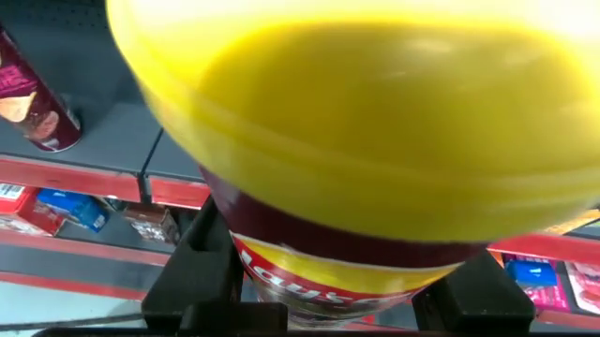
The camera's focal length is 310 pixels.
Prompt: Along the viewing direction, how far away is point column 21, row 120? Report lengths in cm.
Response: The camera is 38.0 centimeters from point column 21, row 120.

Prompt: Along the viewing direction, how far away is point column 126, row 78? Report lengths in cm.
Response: The camera is 50.2 centimeters from point column 126, row 78.

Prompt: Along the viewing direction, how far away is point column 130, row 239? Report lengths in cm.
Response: The camera is 79.9 centimeters from point column 130, row 239.

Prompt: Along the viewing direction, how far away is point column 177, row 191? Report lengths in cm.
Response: The camera is 41.4 centimeters from point column 177, row 191.

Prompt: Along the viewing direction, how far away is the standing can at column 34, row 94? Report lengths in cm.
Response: The camera is 37.6 centimeters from the standing can at column 34, row 94.

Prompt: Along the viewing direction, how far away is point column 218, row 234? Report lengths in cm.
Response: The camera is 9.0 centimeters from point column 218, row 234.

